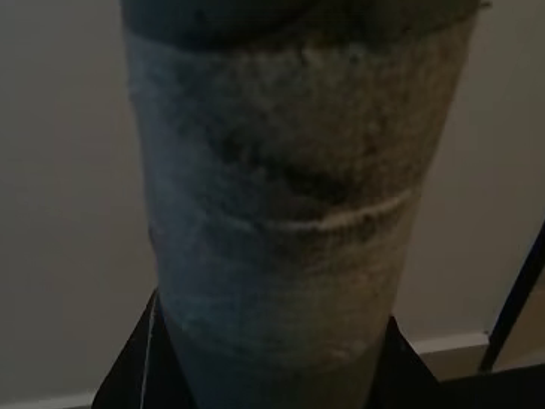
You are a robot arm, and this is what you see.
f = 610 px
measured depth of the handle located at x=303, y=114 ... 6 cm
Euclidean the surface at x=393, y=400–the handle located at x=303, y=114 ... 4 cm
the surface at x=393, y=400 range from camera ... 7 cm
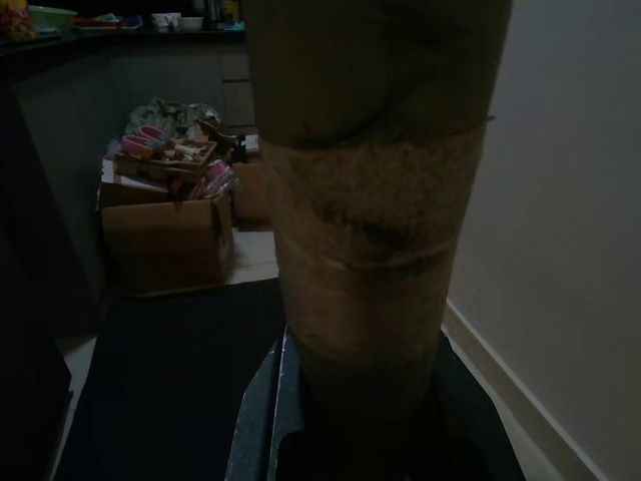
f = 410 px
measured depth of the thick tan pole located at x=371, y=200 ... 5 cm
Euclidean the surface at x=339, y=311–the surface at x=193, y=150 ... 143 cm
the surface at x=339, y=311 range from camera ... 6 cm
